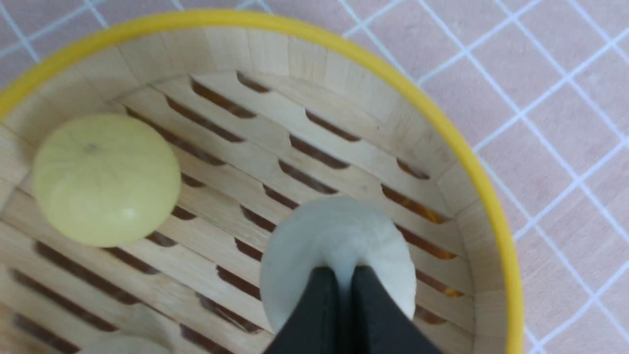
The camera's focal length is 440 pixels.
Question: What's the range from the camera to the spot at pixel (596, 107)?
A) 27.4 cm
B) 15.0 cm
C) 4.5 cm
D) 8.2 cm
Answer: A) 27.4 cm

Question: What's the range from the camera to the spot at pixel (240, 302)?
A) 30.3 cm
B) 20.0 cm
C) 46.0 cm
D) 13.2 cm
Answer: B) 20.0 cm

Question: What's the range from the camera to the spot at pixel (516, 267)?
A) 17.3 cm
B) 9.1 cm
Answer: A) 17.3 cm

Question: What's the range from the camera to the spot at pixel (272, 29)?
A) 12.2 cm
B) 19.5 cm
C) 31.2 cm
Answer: B) 19.5 cm

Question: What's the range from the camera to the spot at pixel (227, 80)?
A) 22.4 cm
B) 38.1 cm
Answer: A) 22.4 cm

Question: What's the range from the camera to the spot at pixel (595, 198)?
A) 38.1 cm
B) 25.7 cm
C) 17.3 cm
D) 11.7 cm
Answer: B) 25.7 cm

